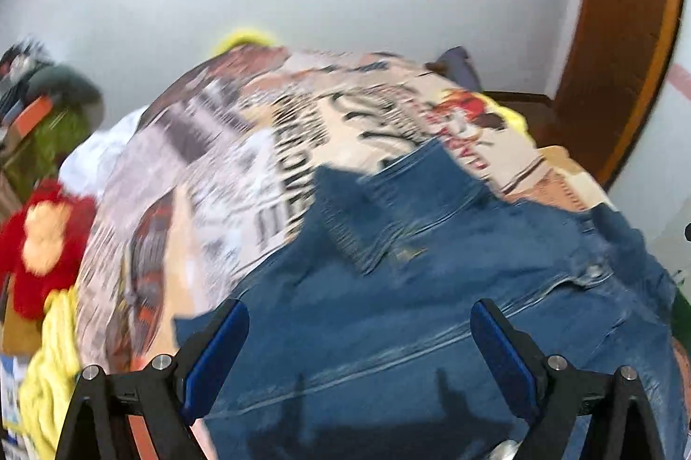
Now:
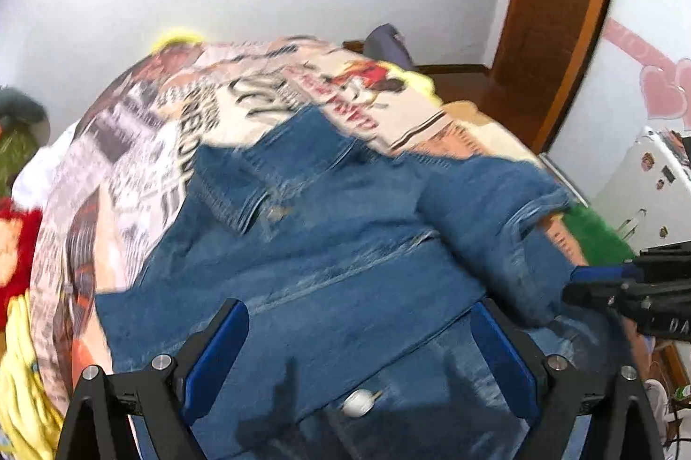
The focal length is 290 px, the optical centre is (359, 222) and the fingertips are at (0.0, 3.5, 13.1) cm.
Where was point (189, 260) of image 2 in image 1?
[300, 294]
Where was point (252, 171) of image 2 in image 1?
[380, 205]
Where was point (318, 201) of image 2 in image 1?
[445, 245]
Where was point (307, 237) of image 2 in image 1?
[438, 283]
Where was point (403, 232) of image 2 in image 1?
[529, 285]
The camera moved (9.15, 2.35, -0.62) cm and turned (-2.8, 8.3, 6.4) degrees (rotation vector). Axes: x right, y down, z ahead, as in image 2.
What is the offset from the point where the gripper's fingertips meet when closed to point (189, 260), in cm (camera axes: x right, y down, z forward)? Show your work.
Match in image 1: (300, 294)
Lens distortion: too large to triangulate
Estimated depth ≈ 25.9 cm
Right of the camera ≈ -17.6 cm
Down from the camera ≈ 3.9 cm
Offset = (right, down, depth) - fingertips = (-17.6, 3.9, 25.9) - (0.0, 3.5, 13.1) = (-17.6, 0.4, 12.8) cm
Would the fingertips close on that exact spot? no
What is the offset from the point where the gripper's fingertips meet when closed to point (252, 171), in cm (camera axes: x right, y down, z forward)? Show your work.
Match in image 1: (380, 205)
Lens distortion: too large to triangulate
Estimated depth ≈ 30.0 cm
Right of the camera ≈ -11.9 cm
Down from the camera ≈ -5.7 cm
Offset = (right, down, depth) - fingertips = (-11.9, -5.7, 30.0) - (0.0, 3.5, 13.1) = (-11.9, -9.2, 16.9) cm
Would the fingertips close on that exact spot? no
